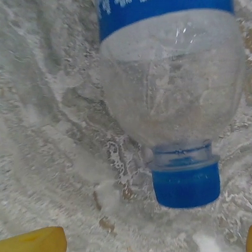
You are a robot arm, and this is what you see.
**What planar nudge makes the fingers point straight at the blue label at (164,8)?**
Shift it 3 millimetres right and 78 millimetres up.

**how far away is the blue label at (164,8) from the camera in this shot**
Its depth is about 80 millimetres.

